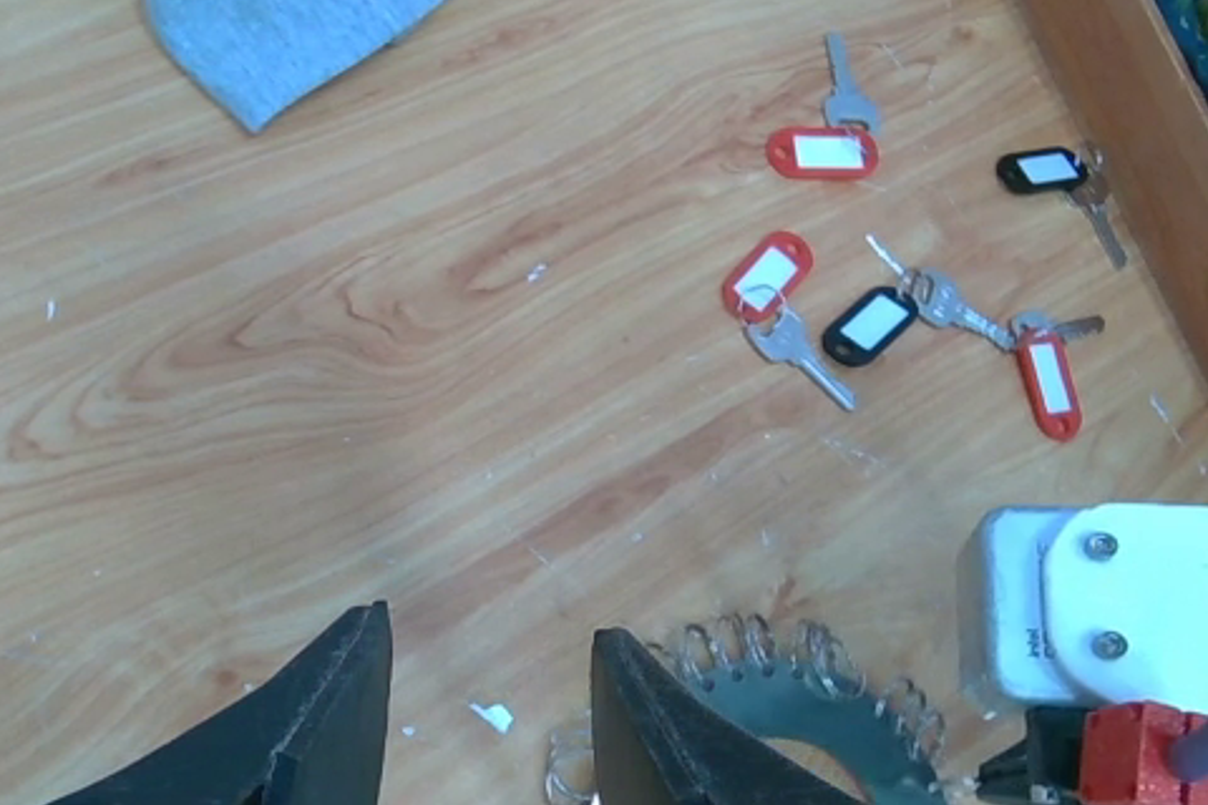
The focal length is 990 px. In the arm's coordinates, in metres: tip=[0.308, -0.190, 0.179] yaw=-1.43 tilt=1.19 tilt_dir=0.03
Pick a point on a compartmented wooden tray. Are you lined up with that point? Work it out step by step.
Compartmented wooden tray: pixel (1191, 169)
Spot straight below the gripper: (355, 728)
Offset right in the picture: about 0.339 m
Offset up in the picture: about 0.246 m
Picture right, in the arm's axes = (cos(yaw), sin(yaw)) = (cos(-1.43), sin(-1.43)) = (0.140, -0.990)
Picture up, in the arm's axes = (-sin(yaw), cos(yaw)) = (0.990, 0.140)
Move = offset right * picture right + offset up * picture up = 0.339 * (0.140, -0.990) + 0.246 * (0.990, 0.140) = (0.291, -0.301) m
Goal = tip + move = (0.308, -0.190) + (0.291, -0.301) = (0.599, -0.491) m
Length of the move = sqrt(0.291^2 + (-0.301)^2) = 0.419 m
Lined up (within 0.02 m)? 0.419 >= 0.02, so no
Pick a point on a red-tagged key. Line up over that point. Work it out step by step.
Red-tagged key: pixel (806, 154)
Spot straight below the gripper: (355, 728)
Offset right in the picture: about 0.170 m
Offset up in the picture: about 0.237 m
Picture right, in the arm's axes = (cos(yaw), sin(yaw)) = (cos(-1.43), sin(-1.43)) = (0.140, -0.990)
Picture up, in the arm's axes = (-sin(yaw), cos(yaw)) = (0.990, 0.140)
Move = offset right * picture right + offset up * picture up = 0.170 * (0.140, -0.990) + 0.237 * (0.990, 0.140) = (0.258, -0.135) m
Goal = tip + move = (0.308, -0.190) + (0.258, -0.135) = (0.566, -0.325) m
Length of the move = sqrt(0.258^2 + (-0.135)^2) = 0.291 m
Lined up before moving (within 0.02 m)? 0.291 >= 0.02, so no
